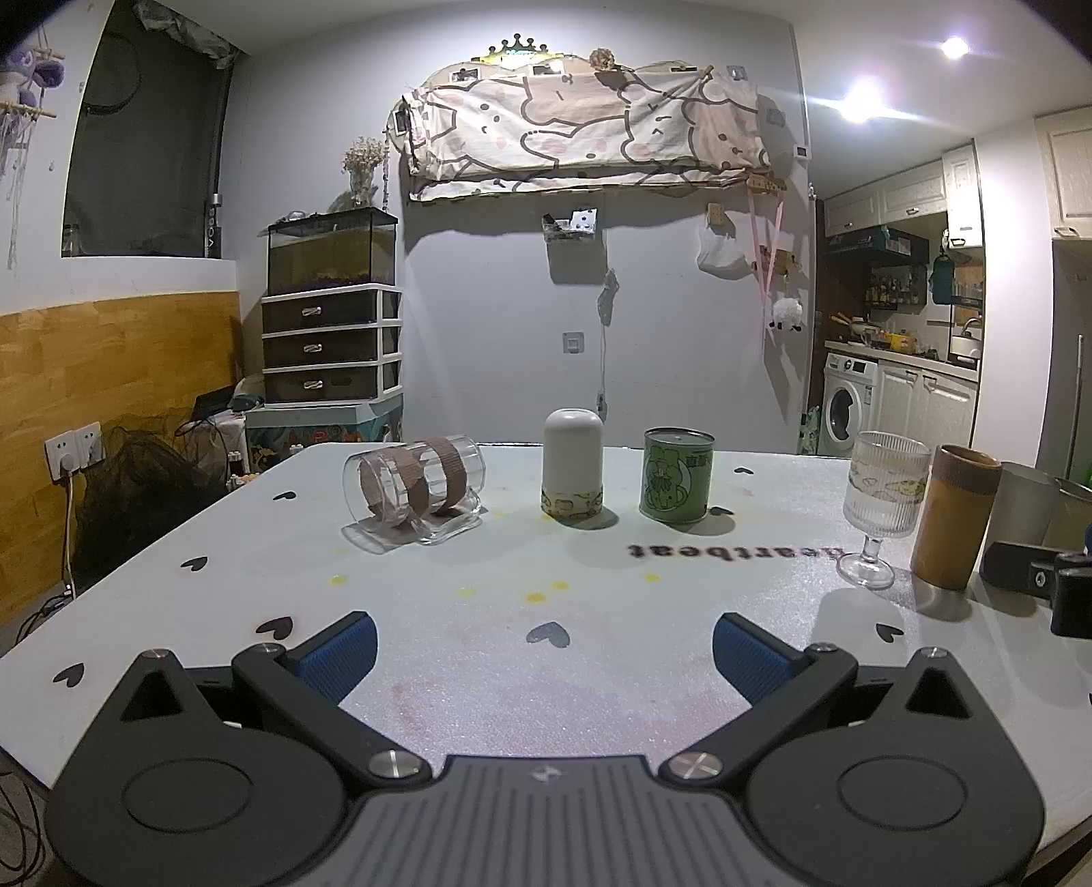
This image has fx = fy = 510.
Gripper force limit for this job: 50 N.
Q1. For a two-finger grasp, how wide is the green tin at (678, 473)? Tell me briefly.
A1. About 2.7in, judging by the image.

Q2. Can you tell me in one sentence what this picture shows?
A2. A gripper with two open fingers faces a white table holding several cups and containers in a home interior.

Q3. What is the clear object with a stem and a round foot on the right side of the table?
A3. It is a stemmed glass goblet.

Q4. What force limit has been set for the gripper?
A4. The gripper force limit is 50 N.

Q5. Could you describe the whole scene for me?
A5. A white table decorated with dark hearts holds a clear container on its side, a white rounded container, a green tin, a stemmed glass and a brown cup. Behind it are a pale wall with a cloth-draped shelf, a drawer unit with a tank on top, and a kitchen area on the right. Dark gripper fingers with blue pads are in the foreground.

